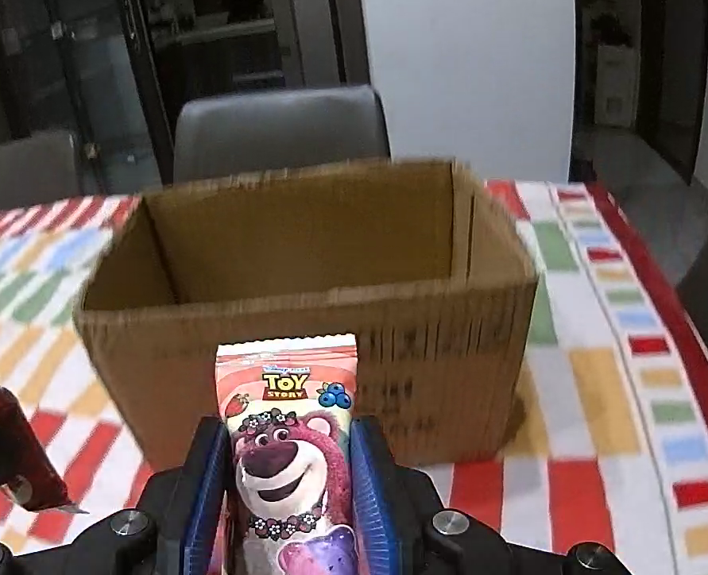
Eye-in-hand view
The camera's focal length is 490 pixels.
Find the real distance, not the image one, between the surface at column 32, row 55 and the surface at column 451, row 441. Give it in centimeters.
The direct distance between the surface at column 32, row 55 and the surface at column 451, row 441 works out to 197.4 cm.

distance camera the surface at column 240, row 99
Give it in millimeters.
The surface at column 240, row 99 lies at roughly 781 mm from the camera.

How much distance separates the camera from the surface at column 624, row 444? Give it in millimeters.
The camera is separated from the surface at column 624, row 444 by 299 mm.

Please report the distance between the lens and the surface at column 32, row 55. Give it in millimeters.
The range from the camera to the surface at column 32, row 55 is 1429 mm.

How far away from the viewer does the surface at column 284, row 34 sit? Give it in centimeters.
In camera coordinates, the surface at column 284, row 34 has a depth of 148.0 cm.

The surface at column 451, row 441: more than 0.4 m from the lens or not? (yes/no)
no

